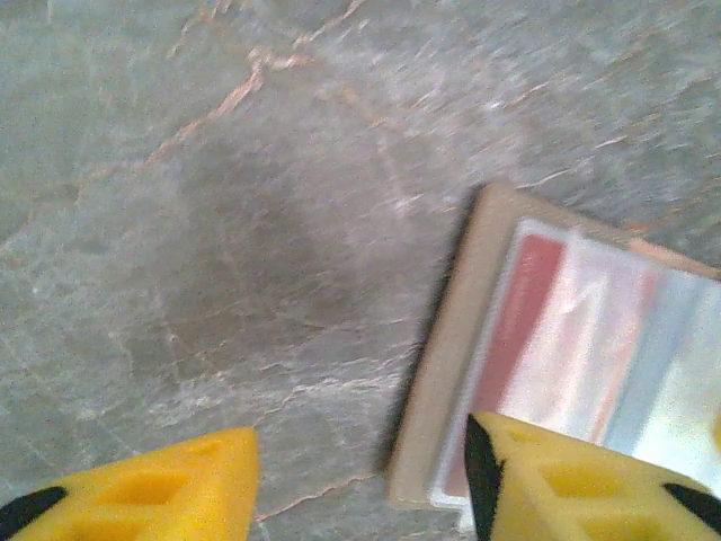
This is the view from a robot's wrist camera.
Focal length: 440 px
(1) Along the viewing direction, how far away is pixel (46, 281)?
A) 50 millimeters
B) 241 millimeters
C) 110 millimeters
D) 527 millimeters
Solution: C) 110 millimeters
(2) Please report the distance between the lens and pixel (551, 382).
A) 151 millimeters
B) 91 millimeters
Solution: A) 151 millimeters
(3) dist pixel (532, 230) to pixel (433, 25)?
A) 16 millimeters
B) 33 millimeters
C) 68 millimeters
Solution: C) 68 millimeters
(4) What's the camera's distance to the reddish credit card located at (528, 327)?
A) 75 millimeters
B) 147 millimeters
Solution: B) 147 millimeters
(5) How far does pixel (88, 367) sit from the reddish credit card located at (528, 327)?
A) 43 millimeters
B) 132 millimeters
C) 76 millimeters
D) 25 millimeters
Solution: B) 132 millimeters
